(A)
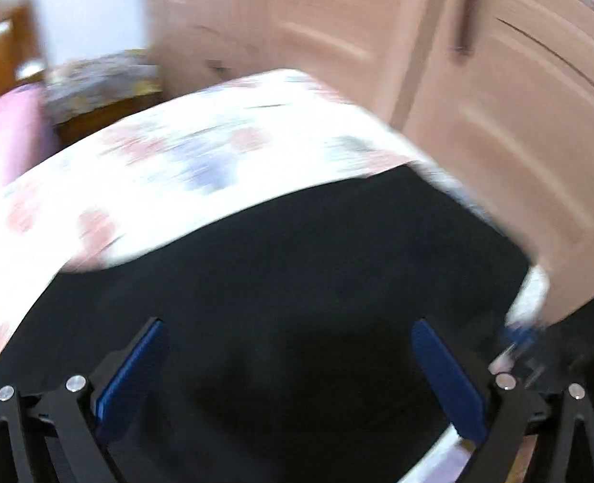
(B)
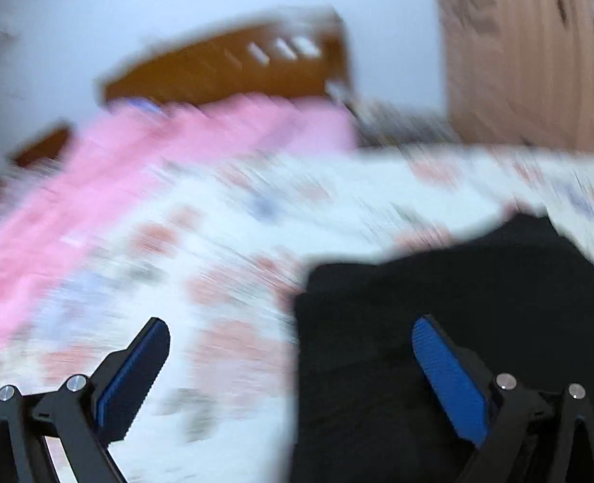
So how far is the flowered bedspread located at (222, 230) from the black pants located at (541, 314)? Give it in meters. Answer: 0.391
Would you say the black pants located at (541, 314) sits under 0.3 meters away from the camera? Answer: yes
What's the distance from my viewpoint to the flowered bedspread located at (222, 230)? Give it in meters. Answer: 0.416
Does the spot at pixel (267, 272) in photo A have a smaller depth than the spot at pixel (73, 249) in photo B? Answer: yes
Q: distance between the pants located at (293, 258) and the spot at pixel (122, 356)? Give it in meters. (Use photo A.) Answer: 0.180
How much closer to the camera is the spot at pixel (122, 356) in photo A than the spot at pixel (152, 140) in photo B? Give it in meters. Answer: 1.097
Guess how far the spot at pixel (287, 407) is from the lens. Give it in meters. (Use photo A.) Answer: 0.183
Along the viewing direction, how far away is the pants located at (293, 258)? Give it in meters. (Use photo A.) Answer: 0.248
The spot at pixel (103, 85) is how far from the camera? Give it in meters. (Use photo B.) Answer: 1.687
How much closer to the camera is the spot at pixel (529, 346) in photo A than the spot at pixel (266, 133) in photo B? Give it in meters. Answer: 0.893
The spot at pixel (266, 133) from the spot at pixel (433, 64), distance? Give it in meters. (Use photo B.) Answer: 1.214
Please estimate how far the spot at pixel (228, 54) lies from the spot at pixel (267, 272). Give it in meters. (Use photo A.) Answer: 0.705
